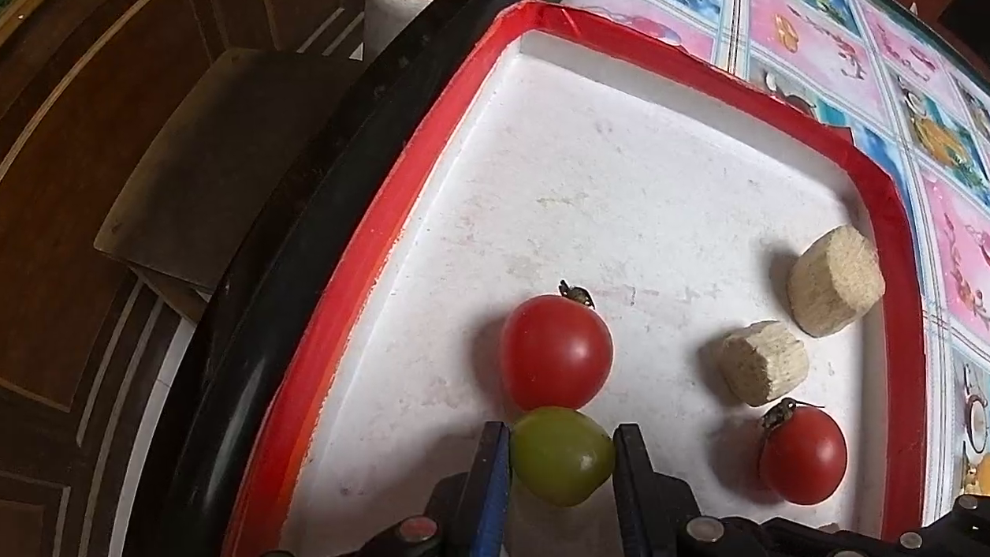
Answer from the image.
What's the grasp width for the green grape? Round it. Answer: 1 inch
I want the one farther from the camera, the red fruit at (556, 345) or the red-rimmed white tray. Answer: the red-rimmed white tray
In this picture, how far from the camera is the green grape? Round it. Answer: 4 inches
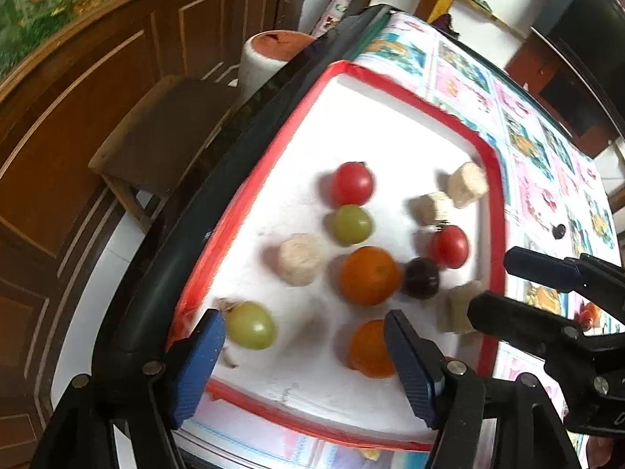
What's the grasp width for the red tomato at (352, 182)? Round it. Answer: 1 inch
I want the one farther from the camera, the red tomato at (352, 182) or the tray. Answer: the tray
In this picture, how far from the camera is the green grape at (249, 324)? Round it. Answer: 5 inches
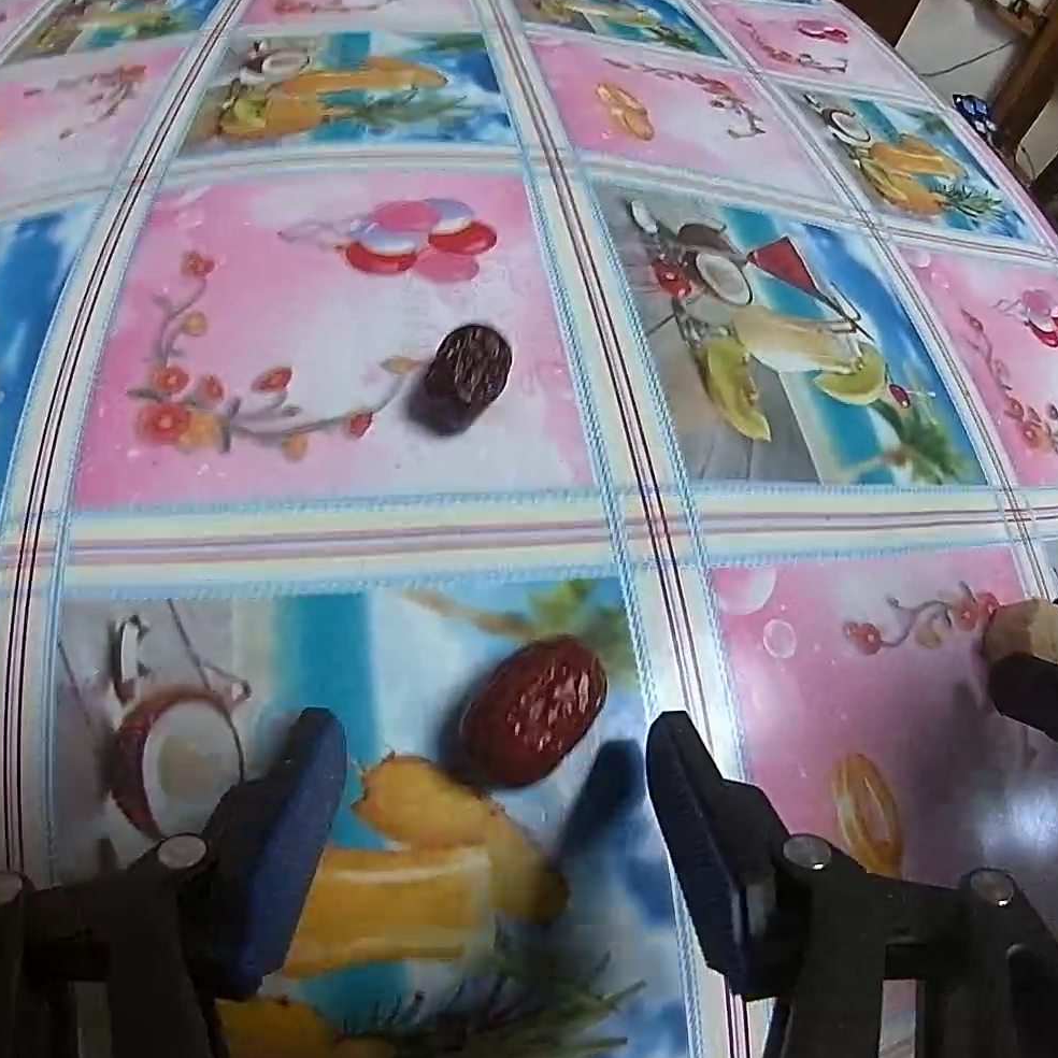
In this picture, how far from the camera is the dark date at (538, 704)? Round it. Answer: 5 inches
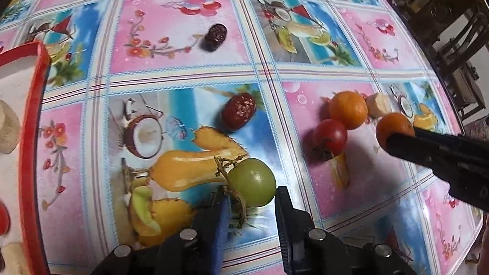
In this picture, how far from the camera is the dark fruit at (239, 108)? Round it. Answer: 6 inches
